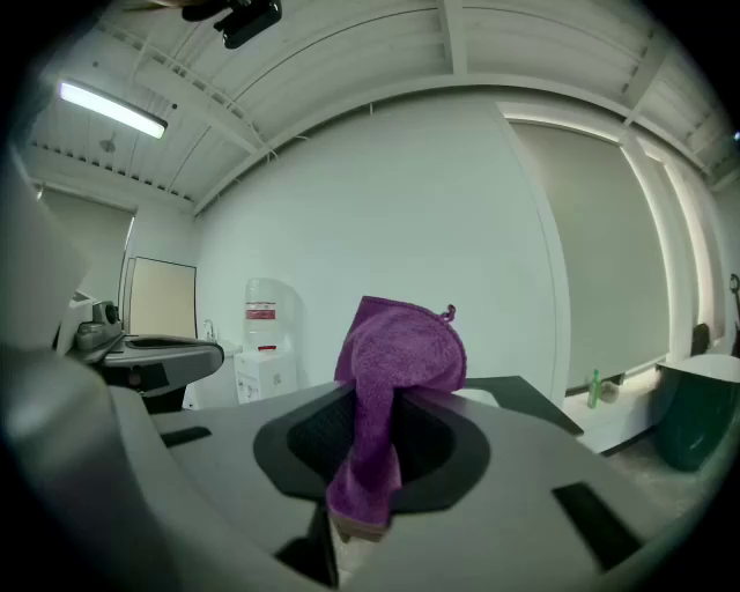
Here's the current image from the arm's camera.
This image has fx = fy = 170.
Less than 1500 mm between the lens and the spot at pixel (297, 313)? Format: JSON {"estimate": true}
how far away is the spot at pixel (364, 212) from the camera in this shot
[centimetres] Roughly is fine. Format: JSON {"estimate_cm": 101}
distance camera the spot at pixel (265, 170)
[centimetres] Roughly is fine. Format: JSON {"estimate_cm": 153}
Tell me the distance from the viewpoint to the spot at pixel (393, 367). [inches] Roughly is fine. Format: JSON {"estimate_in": 4}
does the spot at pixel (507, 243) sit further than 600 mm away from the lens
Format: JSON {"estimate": true}
